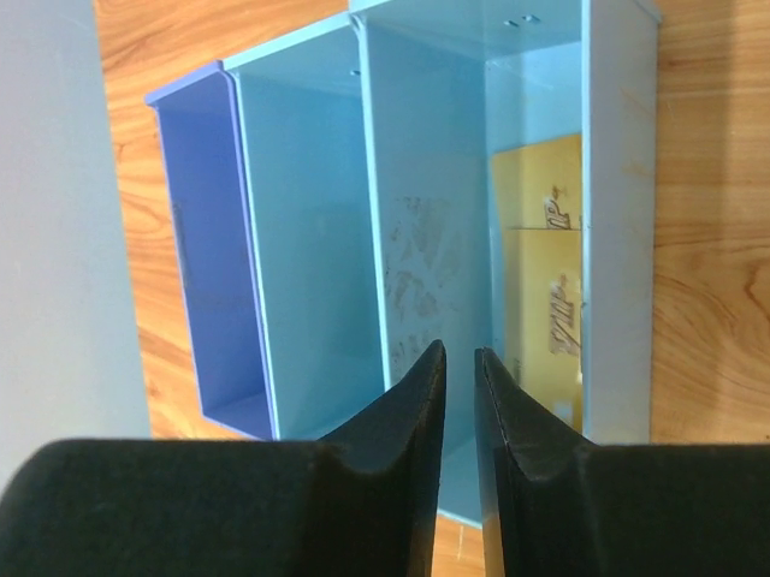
**Compute the lateral displacement of the gold card at column 537, row 171 from the center of the fingertips.
(A) right by 29 millimetres
(B) left by 29 millimetres**
(A)

